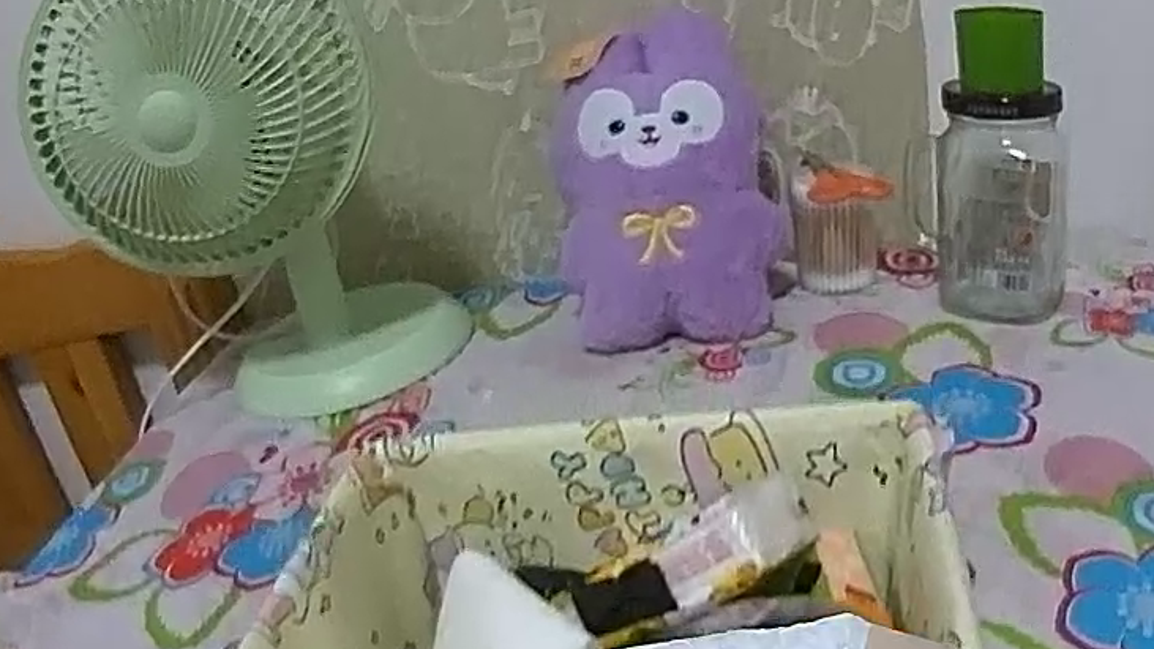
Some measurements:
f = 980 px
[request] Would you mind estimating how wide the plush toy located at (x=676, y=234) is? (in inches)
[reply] 4.9 in.
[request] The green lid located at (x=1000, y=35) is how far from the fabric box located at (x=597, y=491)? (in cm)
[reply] 35.4 cm.
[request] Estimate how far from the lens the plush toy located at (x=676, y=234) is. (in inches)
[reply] 22.1 in.
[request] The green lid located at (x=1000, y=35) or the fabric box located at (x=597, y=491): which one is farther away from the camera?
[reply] The green lid.
